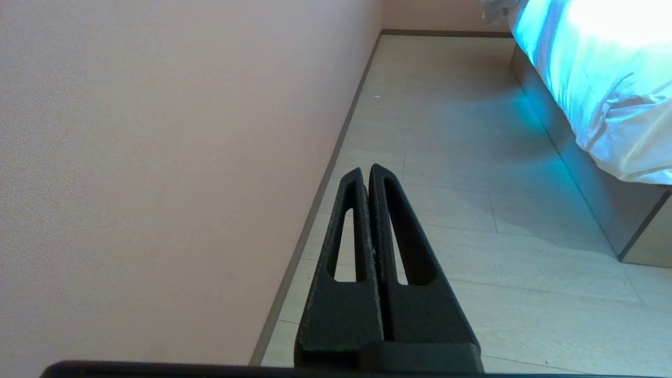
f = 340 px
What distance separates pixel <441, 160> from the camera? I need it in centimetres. approximately 133.3 centimetres
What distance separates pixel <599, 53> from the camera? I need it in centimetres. approximately 79.5 centimetres
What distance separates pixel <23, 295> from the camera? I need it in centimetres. approximately 25.2 centimetres
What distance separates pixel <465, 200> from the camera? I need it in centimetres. approximately 115.1 centimetres
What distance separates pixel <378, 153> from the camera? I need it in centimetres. approximately 138.8 centimetres
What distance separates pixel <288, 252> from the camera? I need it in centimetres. approximately 89.9 centimetres
